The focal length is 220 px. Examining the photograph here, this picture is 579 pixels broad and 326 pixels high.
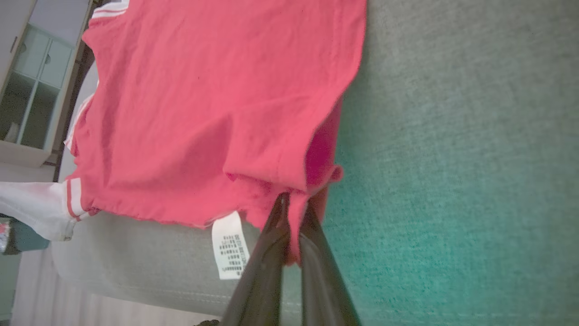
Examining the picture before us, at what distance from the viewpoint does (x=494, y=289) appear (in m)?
0.08

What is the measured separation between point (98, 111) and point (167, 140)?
154 millimetres

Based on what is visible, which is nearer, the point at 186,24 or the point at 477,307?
the point at 477,307

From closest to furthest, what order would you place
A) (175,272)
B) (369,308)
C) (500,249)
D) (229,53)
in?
(500,249), (369,308), (229,53), (175,272)

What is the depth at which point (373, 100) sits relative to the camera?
0.11 meters

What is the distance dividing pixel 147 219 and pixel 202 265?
2.63 inches

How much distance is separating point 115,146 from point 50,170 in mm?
2260

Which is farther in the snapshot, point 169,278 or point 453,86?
point 169,278

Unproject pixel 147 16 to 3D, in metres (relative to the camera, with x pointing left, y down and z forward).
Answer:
(0.164, -0.190, 0.248)

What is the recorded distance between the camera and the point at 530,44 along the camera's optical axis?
7.8cm

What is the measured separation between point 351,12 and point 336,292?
130 millimetres

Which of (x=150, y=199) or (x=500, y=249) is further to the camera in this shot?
(x=150, y=199)

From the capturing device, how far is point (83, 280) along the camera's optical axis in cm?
31.3

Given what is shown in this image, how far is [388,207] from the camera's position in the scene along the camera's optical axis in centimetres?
10.3

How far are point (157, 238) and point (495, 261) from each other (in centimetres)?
23.8

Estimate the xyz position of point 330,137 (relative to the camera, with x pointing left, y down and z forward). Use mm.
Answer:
(-20, -21, 111)

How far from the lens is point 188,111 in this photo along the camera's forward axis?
181 mm

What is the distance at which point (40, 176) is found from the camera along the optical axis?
5.382 feet

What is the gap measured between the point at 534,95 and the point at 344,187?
80 mm

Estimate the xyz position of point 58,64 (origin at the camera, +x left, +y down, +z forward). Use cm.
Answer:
(188.1, -94.9, 169.8)

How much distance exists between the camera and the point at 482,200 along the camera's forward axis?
0.279ft

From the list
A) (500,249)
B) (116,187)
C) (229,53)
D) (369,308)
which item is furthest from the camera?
(116,187)

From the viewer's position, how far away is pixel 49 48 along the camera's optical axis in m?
1.66
